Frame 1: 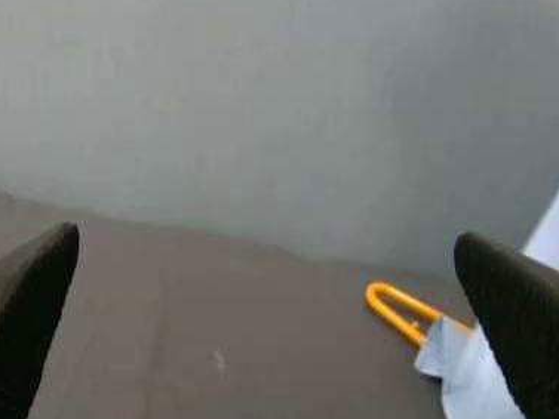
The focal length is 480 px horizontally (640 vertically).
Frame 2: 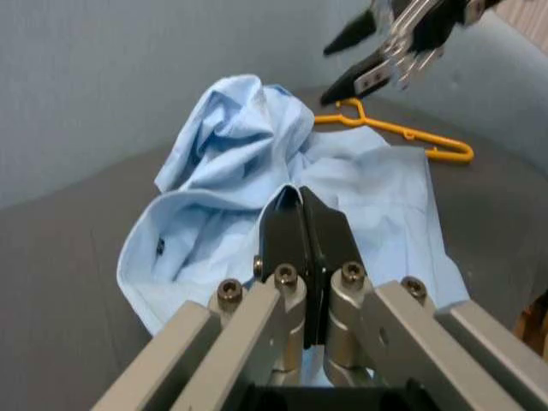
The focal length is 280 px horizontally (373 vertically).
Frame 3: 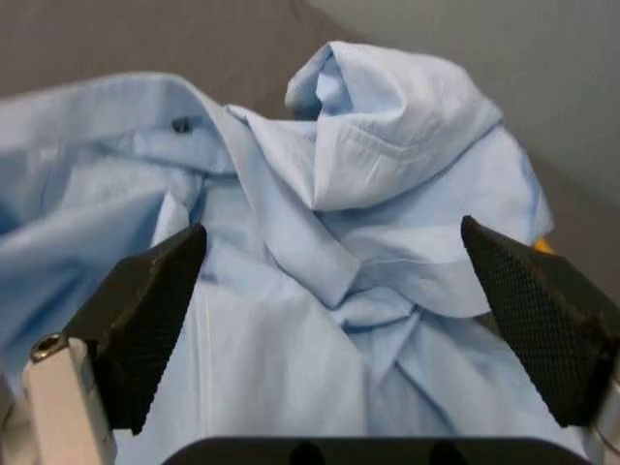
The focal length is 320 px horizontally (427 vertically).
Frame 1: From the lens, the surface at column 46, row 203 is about 72.6 cm away.
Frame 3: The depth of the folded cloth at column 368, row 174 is 22.3 cm.
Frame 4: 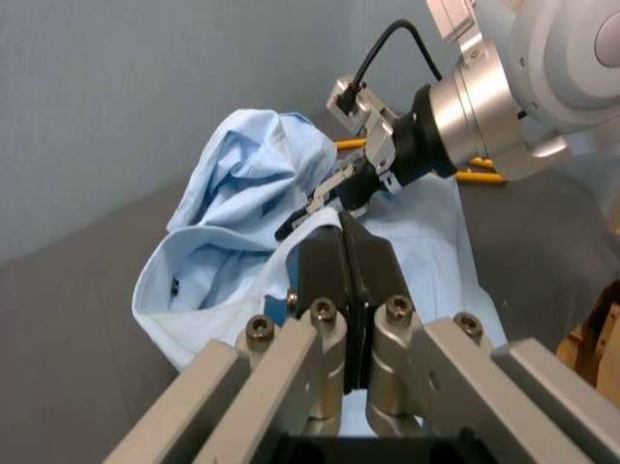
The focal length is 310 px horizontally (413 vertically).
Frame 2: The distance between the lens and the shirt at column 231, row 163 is 32.0 cm.
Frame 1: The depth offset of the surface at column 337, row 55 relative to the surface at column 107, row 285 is 16.0 cm.
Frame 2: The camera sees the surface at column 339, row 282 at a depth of 9.8 cm.
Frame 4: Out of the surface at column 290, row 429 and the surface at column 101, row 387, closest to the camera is the surface at column 290, row 429.
